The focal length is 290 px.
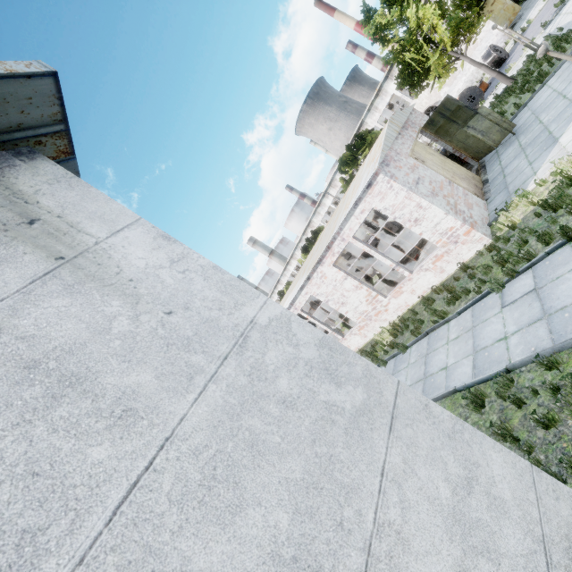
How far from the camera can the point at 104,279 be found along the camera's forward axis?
2.15 meters

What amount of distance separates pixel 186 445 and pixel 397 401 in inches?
65.9

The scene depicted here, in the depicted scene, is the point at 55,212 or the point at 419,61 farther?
the point at 419,61

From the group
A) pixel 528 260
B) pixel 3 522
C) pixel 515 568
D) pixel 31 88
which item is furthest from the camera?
pixel 528 260

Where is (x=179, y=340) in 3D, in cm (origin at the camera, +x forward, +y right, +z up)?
(207, -77, -40)

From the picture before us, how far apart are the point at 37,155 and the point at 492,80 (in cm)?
3734

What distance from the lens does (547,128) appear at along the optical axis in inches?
457

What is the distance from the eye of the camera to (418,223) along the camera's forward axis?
11312 millimetres

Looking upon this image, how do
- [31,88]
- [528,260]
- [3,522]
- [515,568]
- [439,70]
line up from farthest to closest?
1. [439,70]
2. [528,260]
3. [31,88]
4. [515,568]
5. [3,522]

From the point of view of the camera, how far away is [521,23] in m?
30.0

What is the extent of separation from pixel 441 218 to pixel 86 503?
12.2 metres

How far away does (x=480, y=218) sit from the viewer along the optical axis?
37.6 feet

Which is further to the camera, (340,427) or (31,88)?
(31,88)

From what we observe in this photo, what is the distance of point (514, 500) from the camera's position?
222cm

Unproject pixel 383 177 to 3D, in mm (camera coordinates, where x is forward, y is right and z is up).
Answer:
(10789, 3692, 4096)

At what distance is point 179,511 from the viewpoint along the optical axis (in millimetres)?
1521

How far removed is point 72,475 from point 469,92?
34.1 meters

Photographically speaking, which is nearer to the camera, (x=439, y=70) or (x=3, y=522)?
(x=3, y=522)

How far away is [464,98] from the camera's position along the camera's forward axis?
82.4 feet

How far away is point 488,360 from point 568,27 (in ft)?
70.9

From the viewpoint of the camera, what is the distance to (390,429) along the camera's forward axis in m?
2.22

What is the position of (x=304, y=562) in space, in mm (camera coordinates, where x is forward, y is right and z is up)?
(1571, 101, -1520)

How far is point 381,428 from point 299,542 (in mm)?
943
